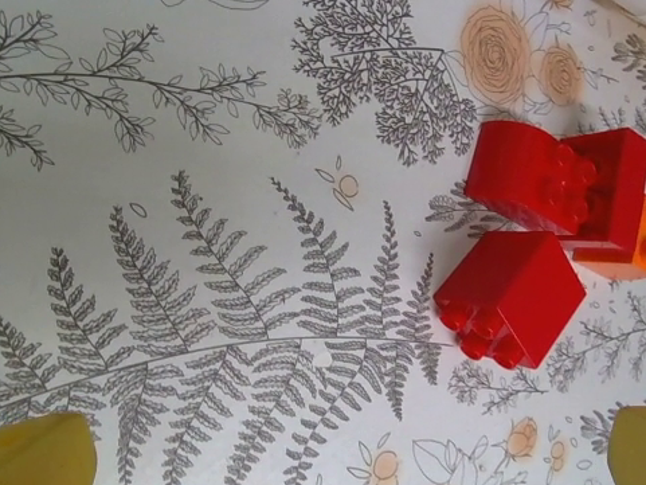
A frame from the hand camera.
| distance camera to the orange brick at (x=645, y=249) | 211 mm |
| distance camera to point (x=186, y=101) | 150 mm |
| straight-line distance the orange brick at (x=645, y=249) to point (x=617, y=151) | 43 mm |
| point (x=228, y=433) vs point (x=617, y=151) closest | point (x=228, y=433) |
| lens-to-point (x=541, y=19) distance | 224 mm |
| point (x=139, y=269) to point (x=93, y=121) dist | 41 mm |
